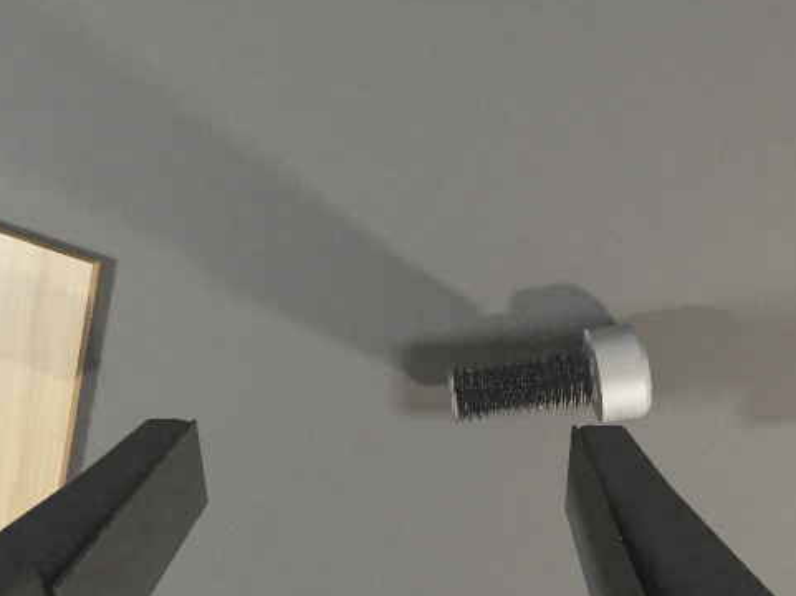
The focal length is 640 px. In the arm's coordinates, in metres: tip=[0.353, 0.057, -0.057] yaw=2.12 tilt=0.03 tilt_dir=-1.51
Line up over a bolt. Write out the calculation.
Bolt: pixel (563, 379)
Where the gripper would land: (400, 398)
Gap right in the image ~ 0.033 m
Gap up in the image ~ 0.010 m
Image right, in the arm's axes = (cos(yaw), sin(yaw)) = (cos(2.12), sin(2.12)) = (-0.522, 0.853)
Image up, in the arm's axes = (-sin(yaw), cos(yaw)) = (-0.853, -0.522)
Move = gap right * image right + gap up * image up = 0.033 * (-0.522, 0.853) + 0.010 * (-0.853, -0.522) = (-0.026, 0.023) m
New position = tip + move = (0.353, 0.057) + (-0.026, 0.023) = (0.327, 0.080) m
Length of the move = sqrt((-0.026)**2 + 0.023**2) = 0.035 m
Lined up already (within 0.02 m)? 0.035 >= 0.02, so no
